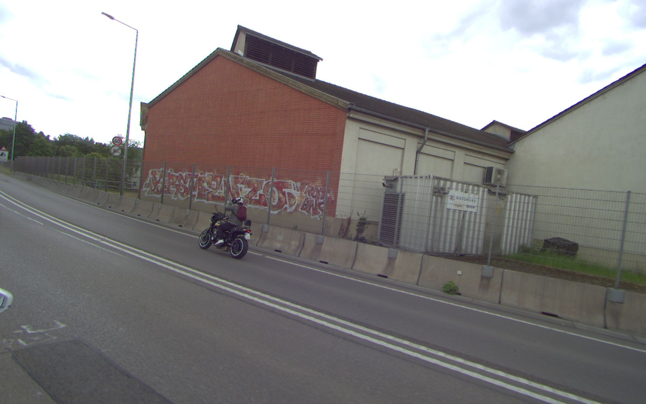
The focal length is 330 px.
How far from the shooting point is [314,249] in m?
11.1

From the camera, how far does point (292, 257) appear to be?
1102cm

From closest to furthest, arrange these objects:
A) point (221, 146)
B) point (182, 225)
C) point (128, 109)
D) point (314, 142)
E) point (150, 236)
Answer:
point (150, 236), point (314, 142), point (182, 225), point (221, 146), point (128, 109)

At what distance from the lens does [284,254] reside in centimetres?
1142

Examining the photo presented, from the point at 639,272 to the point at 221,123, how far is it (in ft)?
63.1

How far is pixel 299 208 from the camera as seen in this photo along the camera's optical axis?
1438cm

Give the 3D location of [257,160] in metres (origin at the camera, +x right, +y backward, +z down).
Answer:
(-3.20, -15.81, -2.30)

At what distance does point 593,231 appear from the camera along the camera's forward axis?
1415 centimetres

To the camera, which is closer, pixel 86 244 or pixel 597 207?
pixel 86 244

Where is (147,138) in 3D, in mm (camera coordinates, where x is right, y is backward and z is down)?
(-11165, -20923, -4402)

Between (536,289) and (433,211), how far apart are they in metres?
3.69

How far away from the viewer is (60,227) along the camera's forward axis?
402 inches

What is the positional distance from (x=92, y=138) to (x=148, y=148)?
46.0m

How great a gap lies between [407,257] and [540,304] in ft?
10.7

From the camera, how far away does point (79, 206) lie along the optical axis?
60.5ft

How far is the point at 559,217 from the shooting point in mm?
15343

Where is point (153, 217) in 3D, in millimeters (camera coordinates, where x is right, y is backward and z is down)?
(-8592, -16670, 315)

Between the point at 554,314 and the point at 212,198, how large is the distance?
597 inches

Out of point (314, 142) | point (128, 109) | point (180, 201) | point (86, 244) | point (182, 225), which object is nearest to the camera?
point (86, 244)

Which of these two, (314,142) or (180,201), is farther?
(180,201)

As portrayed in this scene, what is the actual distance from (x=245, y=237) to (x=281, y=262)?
1309 millimetres

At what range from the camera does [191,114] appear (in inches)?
734

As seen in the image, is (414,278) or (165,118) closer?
(414,278)
